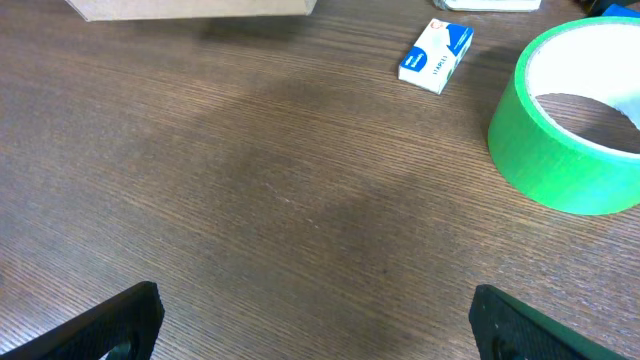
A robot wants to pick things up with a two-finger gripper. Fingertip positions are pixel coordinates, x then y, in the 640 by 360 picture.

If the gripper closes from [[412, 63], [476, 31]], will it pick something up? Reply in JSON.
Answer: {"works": false, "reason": "finger_hits_object"}

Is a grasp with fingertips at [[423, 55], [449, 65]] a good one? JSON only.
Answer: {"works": false, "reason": "too_narrow"}

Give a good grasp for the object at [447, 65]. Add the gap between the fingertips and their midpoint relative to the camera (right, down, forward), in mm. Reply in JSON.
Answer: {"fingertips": [[402, 49], [473, 73]], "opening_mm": 54, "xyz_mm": [85, -85, 232]}

